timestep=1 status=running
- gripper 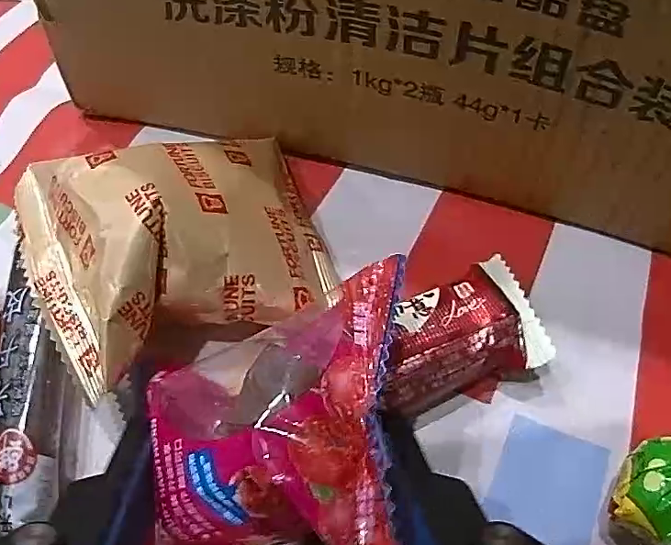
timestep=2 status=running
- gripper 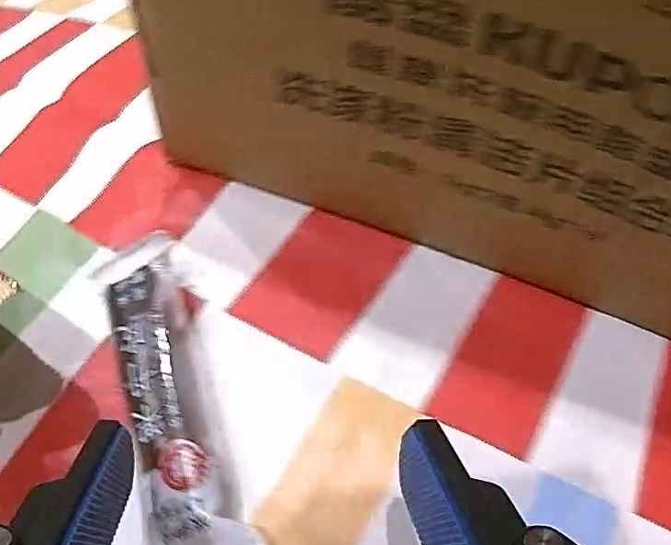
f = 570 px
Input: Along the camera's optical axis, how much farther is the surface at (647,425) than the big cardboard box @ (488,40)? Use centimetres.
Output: Roughly 4.0 centimetres.
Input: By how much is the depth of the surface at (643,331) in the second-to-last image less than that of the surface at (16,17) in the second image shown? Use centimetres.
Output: 14.8 centimetres.
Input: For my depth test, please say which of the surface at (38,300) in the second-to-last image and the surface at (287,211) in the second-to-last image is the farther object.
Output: The surface at (287,211) in the second-to-last image.
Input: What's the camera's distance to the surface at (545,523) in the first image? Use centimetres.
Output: Roughly 11.5 centimetres.
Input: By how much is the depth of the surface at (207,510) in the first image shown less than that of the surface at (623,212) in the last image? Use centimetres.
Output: 5.0 centimetres.
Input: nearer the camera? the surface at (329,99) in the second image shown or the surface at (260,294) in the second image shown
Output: The surface at (329,99) in the second image shown.
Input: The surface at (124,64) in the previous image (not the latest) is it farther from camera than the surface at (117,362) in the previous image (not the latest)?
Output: Yes.
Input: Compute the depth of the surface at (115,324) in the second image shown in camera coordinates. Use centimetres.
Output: Roughly 15.8 centimetres.
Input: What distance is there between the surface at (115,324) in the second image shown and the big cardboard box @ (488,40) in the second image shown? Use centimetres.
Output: Roughly 12.8 centimetres.
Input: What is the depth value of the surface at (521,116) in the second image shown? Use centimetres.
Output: Roughly 13.3 centimetres.
